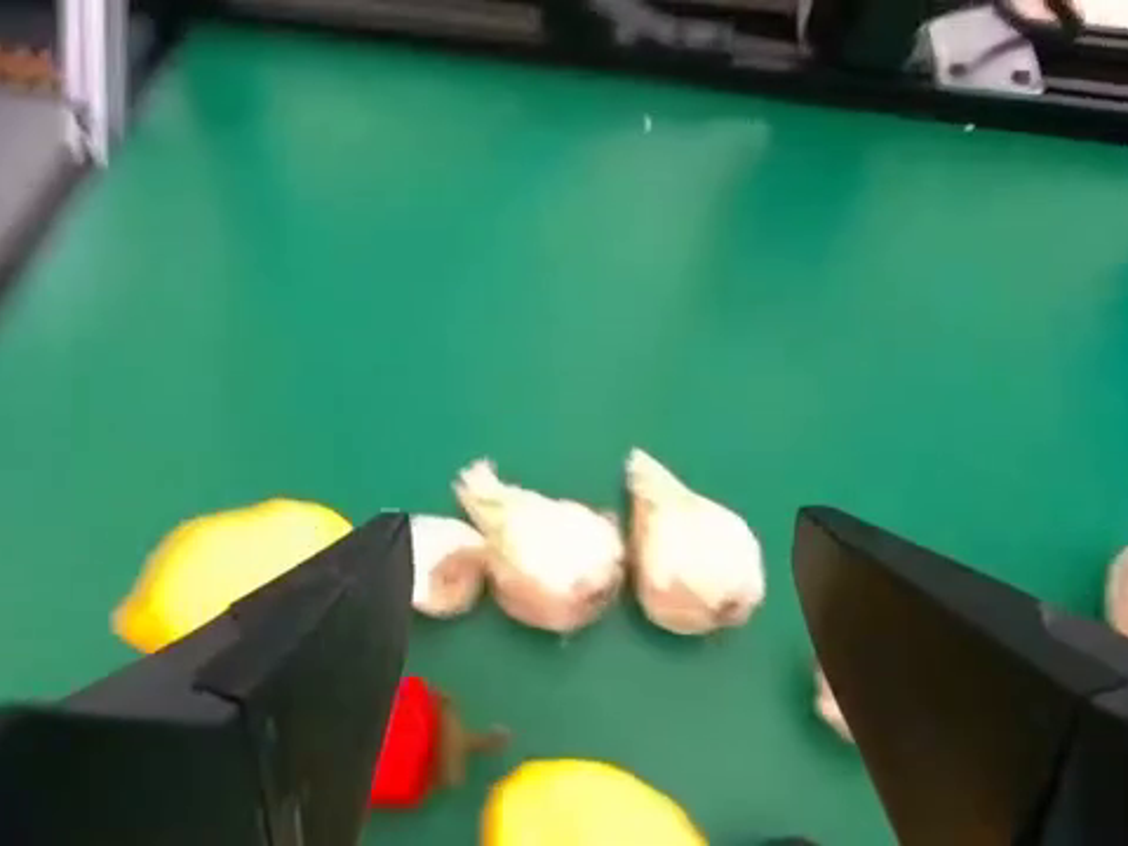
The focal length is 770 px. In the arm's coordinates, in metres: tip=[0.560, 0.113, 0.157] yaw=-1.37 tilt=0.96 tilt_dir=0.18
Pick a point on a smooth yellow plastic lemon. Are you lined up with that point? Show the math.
Smooth yellow plastic lemon: at (231, 548)
Where the gripper would land, going straight down: (542, 767)
Error right in the image ~ -0.090 m
Error up in the image ~ 0.047 m
Image right, in the arm's axes = (cos(yaw), sin(yaw)) = (cos(-1.37), sin(-1.37)) = (0.199, -0.980)
Image up, in the arm's axes = (-sin(yaw), cos(yaw)) = (0.980, 0.199)
Move = error right * image right + error up * image up = -0.090 * (0.199, -0.980) + 0.047 * (0.980, 0.199) = (0.028, 0.098) m
Goal = tip + move = (0.560, 0.113) + (0.028, 0.098) = (0.588, 0.211) m
Length of the move = sqrt(0.028**2 + 0.098**2) = 0.102 m
Lined up (within 0.02 m)? 0.102 >= 0.02, so no
